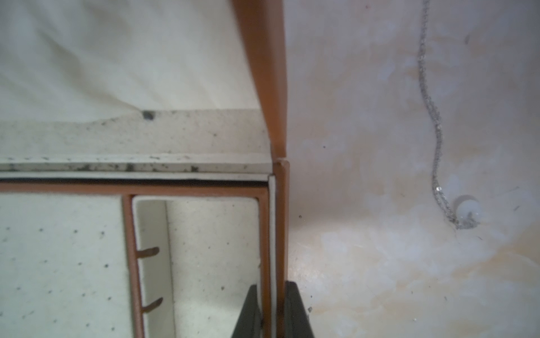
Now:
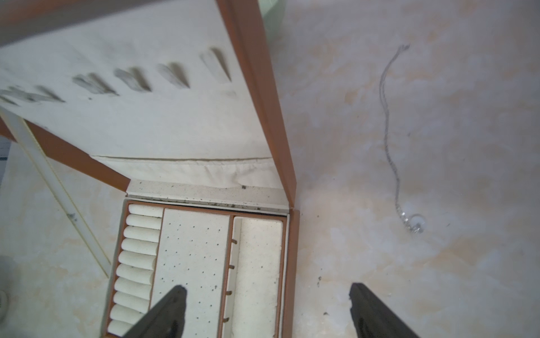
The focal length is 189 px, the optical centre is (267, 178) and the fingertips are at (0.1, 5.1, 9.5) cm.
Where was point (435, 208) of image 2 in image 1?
[497, 181]
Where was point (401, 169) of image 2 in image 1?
[444, 117]
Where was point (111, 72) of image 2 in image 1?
out of view
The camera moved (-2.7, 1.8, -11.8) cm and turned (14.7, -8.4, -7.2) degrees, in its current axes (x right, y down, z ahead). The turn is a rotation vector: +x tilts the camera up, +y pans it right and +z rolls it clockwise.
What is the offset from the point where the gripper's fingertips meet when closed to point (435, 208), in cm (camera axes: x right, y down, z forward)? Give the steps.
Match in image 1: (497, 181)
Lens distortion: small
With the camera's turn undone = (497, 181) rotated by (-14.7, 8.4, 7.2) degrees = (596, 279)
Shift in x = 596 - 435 = 161 px
Pixels from centre = 596 - 267 = 329 px
Depth = (focal length * move right - pixels from centre * move ahead) / shift = (189 * (-2.7) - 329 * (-11.8)) / 161 = (-510.3 - (-3882.2)) / 161 = 3371.9 / 161 = 20.9 cm
Right of the camera: about 18.7 cm
Down from the camera: about 3.0 cm
From the fingertips = (right, down, depth) - fingertips = (18.7, 3.0, 20.9) - (0.1, 5.1, 9.5) = (18.6, -2.1, 11.4) cm
Is that point where the fingertips would close? no
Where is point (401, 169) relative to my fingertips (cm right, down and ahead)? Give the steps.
Match in image 1: (444, 117)
Lens distortion: small
With the camera's turn undone = (444, 117) rotated by (-14.7, 8.4, 7.2) degrees = (500, 189)
Shift in x = 500 - 401 = 99 px
Pixels from centre = 500 - 267 = 233 px
Depth = (focal length * move right - pixels from centre * move ahead) / shift = (189 * (-2.7) - 233 * (-11.8)) / 99 = (-510.3 - (-2749.4)) / 99 = 2239.1 / 99 = 22.6 cm
Right of the camera = (x - centre x) * depth / focal length = (401 - 267) * 22.6 / 189 = 16.0 cm
Down from the camera = (y - centre y) * depth / focal length = (169 - 178) * 22.6 / 189 = -1.1 cm
From the fingertips = (right, down, depth) - fingertips = (16.0, -1.1, 22.6) - (0.1, 5.1, 9.5) = (15.9, -6.2, 13.1) cm
Is that point where the fingertips would close? no
